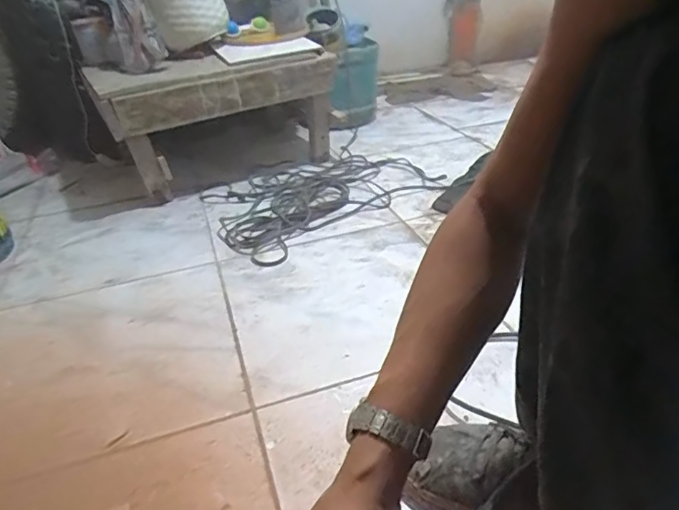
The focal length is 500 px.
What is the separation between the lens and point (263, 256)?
96.9 centimetres

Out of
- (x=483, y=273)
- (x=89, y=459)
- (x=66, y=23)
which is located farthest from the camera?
(x=66, y=23)

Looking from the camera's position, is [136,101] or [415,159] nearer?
[136,101]

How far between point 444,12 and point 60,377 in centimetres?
188.6

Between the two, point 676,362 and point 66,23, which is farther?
point 66,23

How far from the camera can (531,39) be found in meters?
2.133

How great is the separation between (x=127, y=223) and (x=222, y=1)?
0.595m

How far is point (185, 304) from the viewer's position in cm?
86.3

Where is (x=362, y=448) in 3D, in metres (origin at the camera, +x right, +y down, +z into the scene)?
(0.017, 0.140, 0.365)

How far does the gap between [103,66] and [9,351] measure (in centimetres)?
69.7

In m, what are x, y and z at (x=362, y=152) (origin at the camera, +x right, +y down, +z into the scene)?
(0.062, -0.282, 1.381)

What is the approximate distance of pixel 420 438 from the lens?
36.9 cm

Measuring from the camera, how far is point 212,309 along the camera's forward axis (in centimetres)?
85.6

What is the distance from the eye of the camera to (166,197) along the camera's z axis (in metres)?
1.131

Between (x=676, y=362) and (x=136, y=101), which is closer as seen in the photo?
(x=676, y=362)

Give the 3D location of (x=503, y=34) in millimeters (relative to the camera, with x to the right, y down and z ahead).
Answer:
(689, -923, 2108)

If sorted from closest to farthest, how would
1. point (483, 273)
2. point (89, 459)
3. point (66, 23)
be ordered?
1. point (483, 273)
2. point (89, 459)
3. point (66, 23)

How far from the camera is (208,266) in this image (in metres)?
0.953

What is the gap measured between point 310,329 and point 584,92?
1.908 ft

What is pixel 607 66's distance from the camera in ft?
0.901

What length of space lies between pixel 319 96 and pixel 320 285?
1.834 ft

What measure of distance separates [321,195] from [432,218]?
259 mm

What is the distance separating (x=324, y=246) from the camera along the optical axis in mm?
1004
